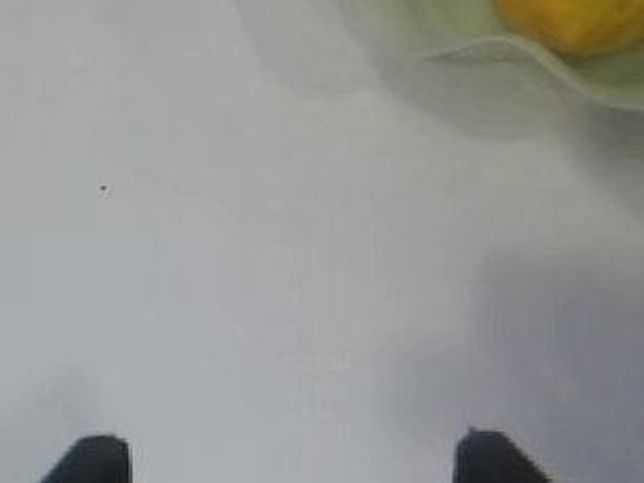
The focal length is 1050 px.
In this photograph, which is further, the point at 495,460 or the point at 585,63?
the point at 585,63

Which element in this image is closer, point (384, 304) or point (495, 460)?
point (495, 460)

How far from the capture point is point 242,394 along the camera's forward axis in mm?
309

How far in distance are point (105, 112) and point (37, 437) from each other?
0.114 meters

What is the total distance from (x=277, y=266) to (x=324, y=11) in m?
0.098

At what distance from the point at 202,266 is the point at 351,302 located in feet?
0.160

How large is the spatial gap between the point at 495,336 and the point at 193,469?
95 millimetres

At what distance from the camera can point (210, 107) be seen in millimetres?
354

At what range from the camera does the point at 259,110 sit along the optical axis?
0.352 m

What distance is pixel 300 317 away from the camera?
1.043 ft

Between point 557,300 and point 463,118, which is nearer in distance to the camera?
point 557,300

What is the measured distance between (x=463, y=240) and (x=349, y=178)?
42mm

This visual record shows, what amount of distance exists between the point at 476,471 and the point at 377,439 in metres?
0.194

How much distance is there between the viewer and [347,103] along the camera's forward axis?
35.0 cm

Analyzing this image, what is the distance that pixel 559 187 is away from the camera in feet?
1.084

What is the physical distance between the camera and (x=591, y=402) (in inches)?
11.81

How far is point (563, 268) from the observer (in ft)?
1.045

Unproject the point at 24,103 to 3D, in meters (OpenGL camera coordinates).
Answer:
(-0.103, 0.048, -0.361)

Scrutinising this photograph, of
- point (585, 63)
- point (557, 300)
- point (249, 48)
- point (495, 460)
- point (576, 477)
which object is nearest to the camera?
point (495, 460)

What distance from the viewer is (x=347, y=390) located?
30.7 centimetres

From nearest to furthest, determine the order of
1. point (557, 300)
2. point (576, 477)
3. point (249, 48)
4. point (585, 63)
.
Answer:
point (576, 477) → point (557, 300) → point (585, 63) → point (249, 48)

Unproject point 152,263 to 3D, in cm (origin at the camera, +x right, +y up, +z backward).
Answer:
(-5.4, -0.7, -33.0)

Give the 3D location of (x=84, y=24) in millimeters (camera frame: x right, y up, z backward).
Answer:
(-85, 78, -374)
